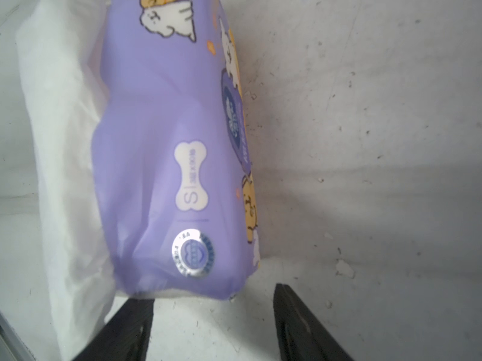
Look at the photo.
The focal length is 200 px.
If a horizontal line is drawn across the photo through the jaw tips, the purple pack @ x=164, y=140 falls above it.
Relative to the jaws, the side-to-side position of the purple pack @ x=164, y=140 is 18 millimeters to the left.
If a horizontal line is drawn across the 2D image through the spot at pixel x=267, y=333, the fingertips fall above it.
